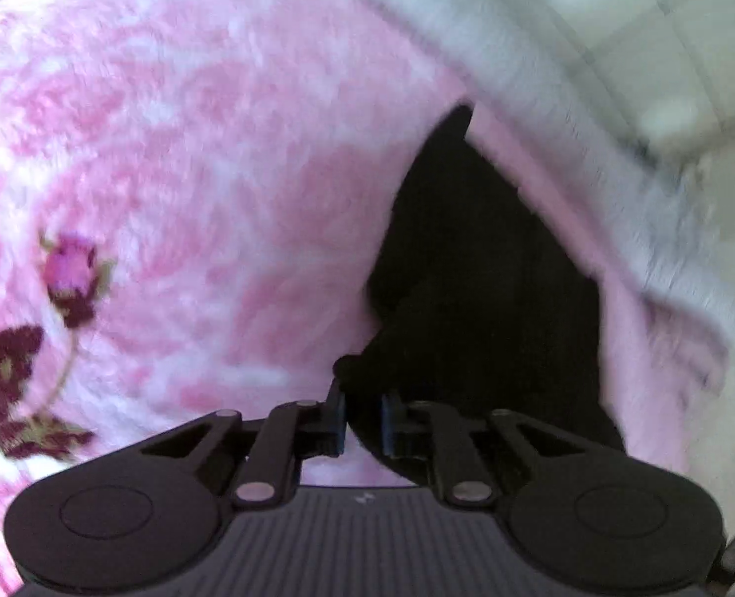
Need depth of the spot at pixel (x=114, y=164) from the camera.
Approx. 16.6 cm.
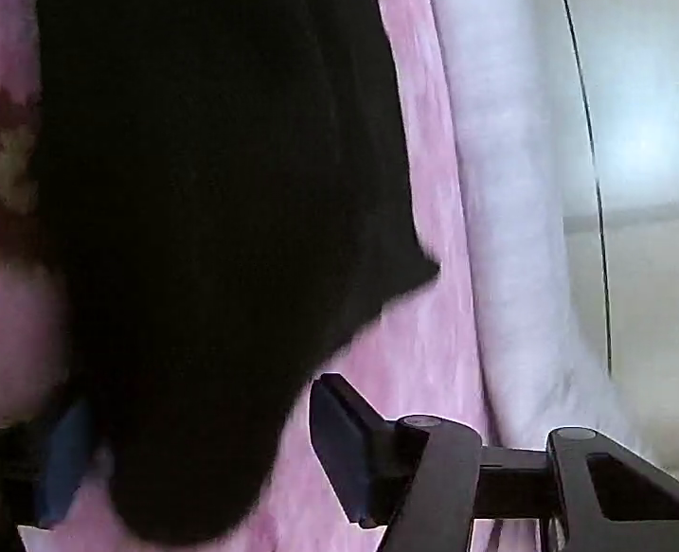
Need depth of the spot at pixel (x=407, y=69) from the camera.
Approx. 54.5 cm.
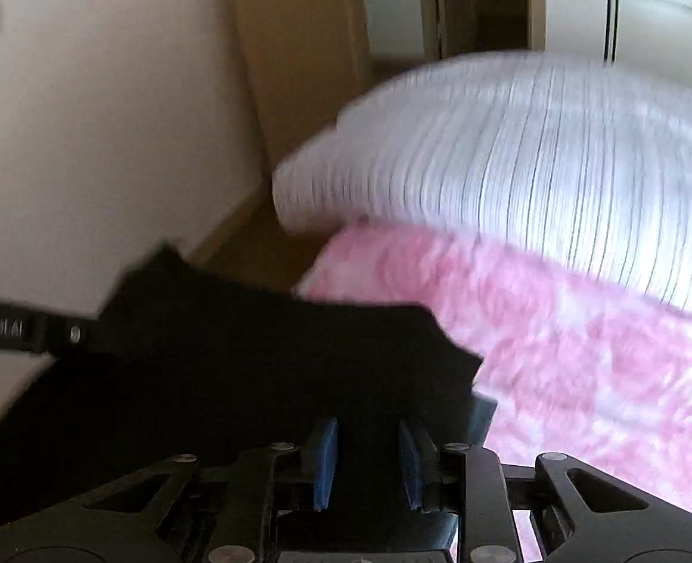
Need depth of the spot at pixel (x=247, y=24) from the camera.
Approx. 118.9 cm.
